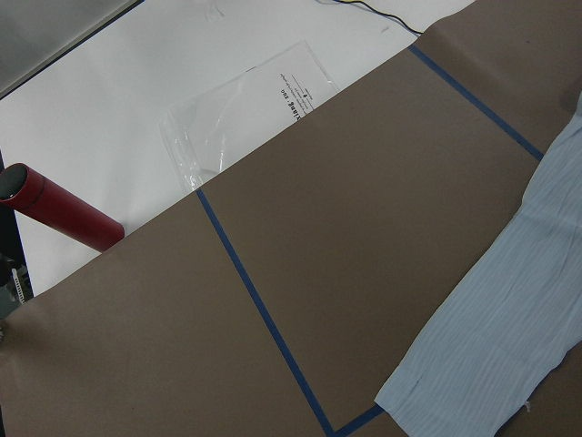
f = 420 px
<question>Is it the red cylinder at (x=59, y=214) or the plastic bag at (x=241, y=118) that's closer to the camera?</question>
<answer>the red cylinder</answer>
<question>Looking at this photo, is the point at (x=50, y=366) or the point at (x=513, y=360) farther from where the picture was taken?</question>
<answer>the point at (x=50, y=366)</answer>
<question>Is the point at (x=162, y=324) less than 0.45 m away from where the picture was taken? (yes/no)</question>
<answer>no</answer>
